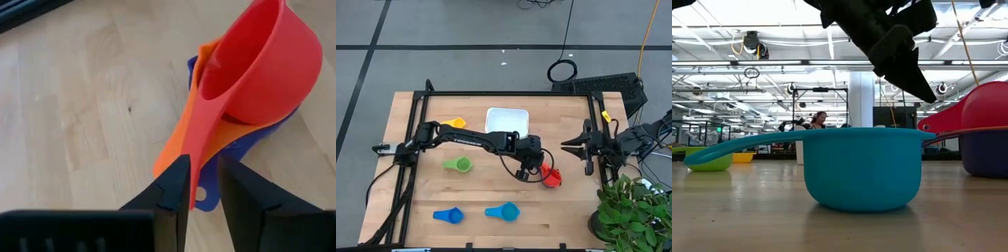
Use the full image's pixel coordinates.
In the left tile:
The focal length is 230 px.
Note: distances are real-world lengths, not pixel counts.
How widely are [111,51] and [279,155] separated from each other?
8.56 inches

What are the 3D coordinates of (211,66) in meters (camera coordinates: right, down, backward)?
(0.031, -0.042, -0.160)

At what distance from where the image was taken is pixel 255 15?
139mm

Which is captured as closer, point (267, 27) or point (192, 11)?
point (267, 27)

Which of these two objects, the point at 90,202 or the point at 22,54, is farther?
the point at 22,54

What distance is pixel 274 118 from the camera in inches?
5.38

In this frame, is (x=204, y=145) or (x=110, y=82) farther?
(x=110, y=82)

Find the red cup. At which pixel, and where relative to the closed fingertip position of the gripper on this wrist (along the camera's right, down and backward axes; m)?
[259,63], offset (0.028, -0.051, -0.002)

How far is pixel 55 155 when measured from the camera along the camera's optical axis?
0.253 meters

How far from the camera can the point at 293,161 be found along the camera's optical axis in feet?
0.614

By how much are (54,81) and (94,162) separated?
12.0 cm

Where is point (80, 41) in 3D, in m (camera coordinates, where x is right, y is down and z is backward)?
(-0.110, -0.106, -0.293)

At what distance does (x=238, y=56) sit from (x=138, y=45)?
0.147m

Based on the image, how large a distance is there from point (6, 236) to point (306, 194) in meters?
0.201

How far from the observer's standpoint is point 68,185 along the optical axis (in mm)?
239

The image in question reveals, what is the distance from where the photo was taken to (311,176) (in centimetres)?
18.0

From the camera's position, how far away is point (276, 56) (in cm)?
11.2

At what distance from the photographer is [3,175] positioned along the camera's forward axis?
263 millimetres
